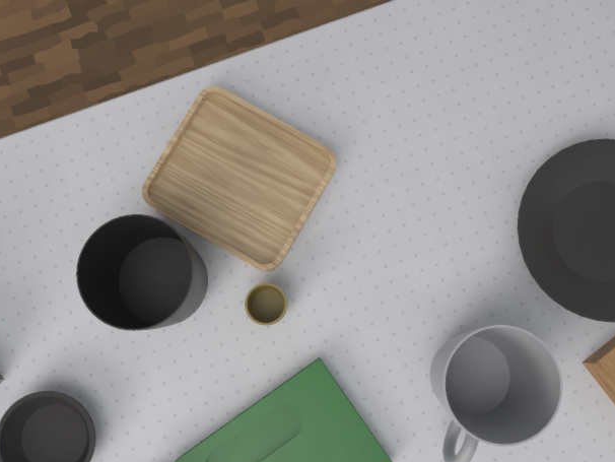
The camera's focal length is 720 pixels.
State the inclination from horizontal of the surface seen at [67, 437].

0°.

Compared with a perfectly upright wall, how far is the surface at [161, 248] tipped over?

90°.

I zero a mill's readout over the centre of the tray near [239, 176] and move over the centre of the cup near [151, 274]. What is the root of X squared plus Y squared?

110 millimeters.

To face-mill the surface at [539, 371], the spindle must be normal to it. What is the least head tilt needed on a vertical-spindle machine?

86°.

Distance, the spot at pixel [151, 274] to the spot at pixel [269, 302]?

103 millimeters.

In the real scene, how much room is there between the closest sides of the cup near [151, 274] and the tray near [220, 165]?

10 millimeters.

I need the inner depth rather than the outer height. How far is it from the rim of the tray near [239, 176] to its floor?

13 millimeters.

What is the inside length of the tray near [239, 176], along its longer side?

126 millimeters.

